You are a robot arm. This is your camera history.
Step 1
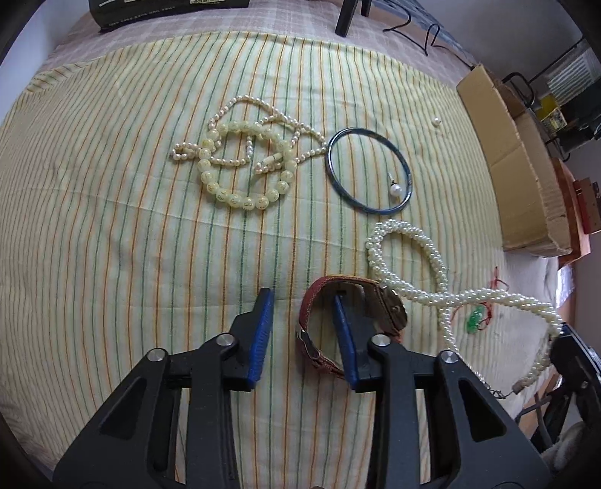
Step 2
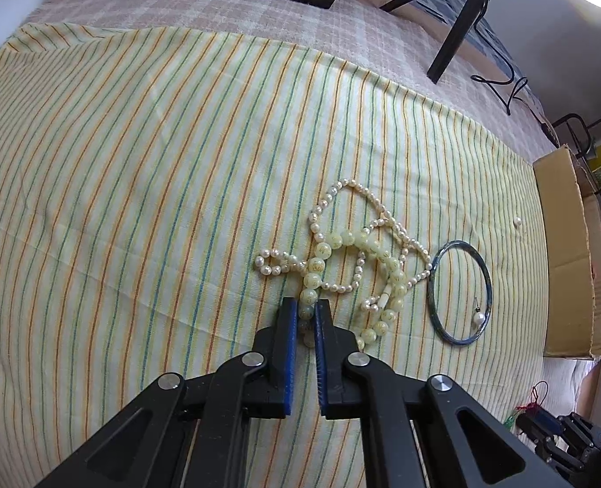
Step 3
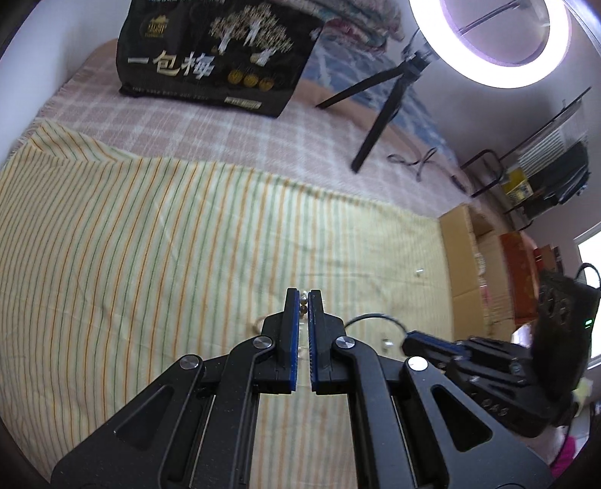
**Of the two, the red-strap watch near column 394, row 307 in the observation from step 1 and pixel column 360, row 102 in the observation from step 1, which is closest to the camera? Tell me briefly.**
Closer: the red-strap watch near column 394, row 307 in the observation from step 1

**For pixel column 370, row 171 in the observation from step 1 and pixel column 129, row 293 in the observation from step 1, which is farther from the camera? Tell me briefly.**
Probably pixel column 370, row 171 in the observation from step 1.

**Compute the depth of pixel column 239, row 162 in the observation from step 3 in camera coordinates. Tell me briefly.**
Close to 22.9 cm.

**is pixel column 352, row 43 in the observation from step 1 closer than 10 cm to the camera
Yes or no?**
no

